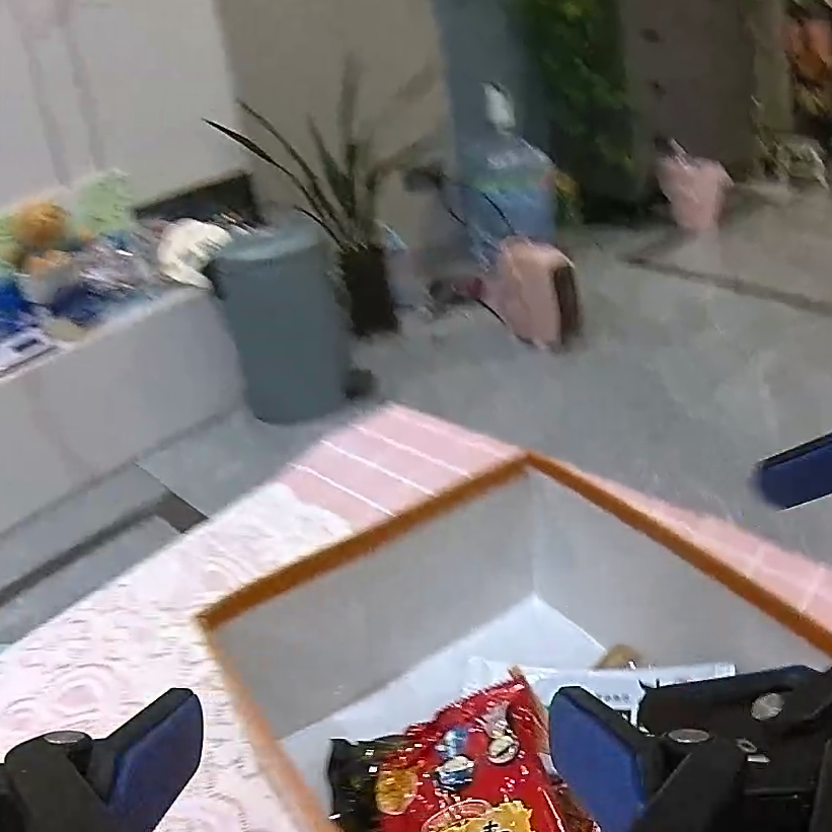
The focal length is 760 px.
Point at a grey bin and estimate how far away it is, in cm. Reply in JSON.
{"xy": [272, 277], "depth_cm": 141.8}
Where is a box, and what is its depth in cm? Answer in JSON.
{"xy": [520, 564], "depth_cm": 45.6}
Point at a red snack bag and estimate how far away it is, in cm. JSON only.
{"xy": [474, 817], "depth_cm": 29.2}
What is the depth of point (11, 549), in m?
1.412
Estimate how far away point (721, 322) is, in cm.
169.7
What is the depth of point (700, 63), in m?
2.249
